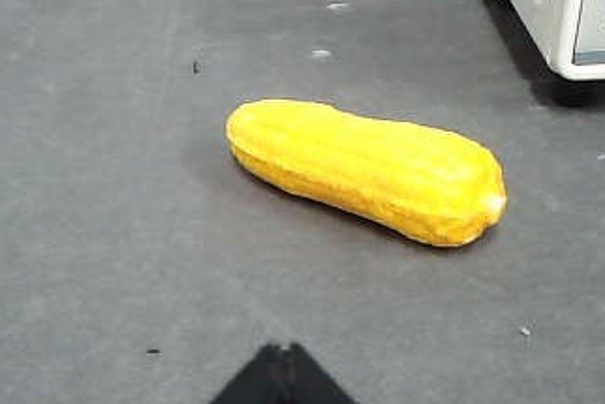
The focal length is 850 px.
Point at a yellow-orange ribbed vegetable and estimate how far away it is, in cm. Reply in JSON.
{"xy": [414, 179], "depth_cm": 33.0}
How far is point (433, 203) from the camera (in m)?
0.326
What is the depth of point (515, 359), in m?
0.295
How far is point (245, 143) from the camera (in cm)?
38.3
